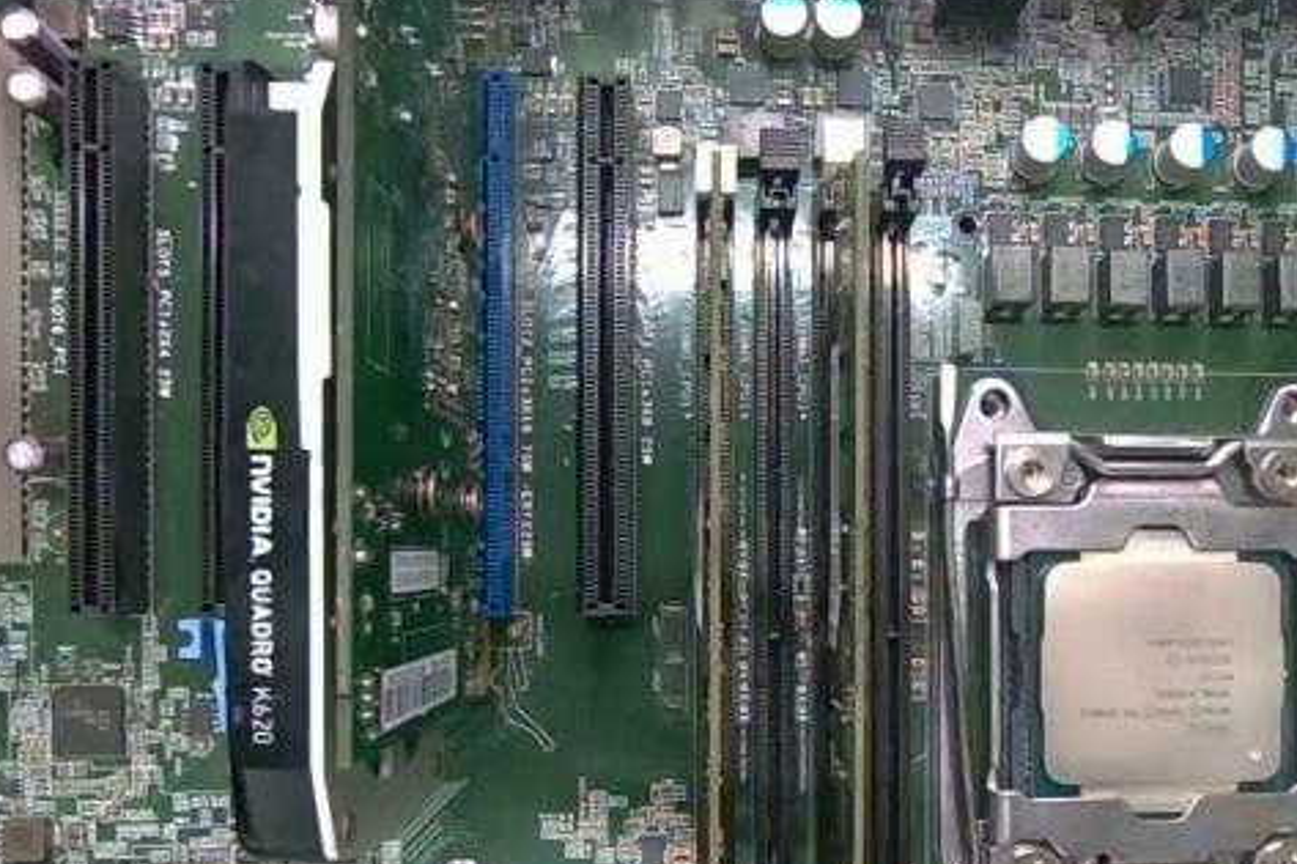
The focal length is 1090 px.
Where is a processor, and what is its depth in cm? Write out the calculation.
Position in the image: (1164, 670)
Endpoints: (1162, 538), (1162, 810)
Size in pixels = 810 - 538 = 272 px
Physical size: about 4.7 cm
Depth = focal length * physical size / size in pixels = 1090 * 4.7 / 272 = 18.8 cm
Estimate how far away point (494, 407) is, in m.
0.180
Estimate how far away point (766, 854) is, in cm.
18.7
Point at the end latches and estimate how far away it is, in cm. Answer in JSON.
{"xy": [834, 144], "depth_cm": 17.2}
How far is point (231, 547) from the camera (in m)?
0.116
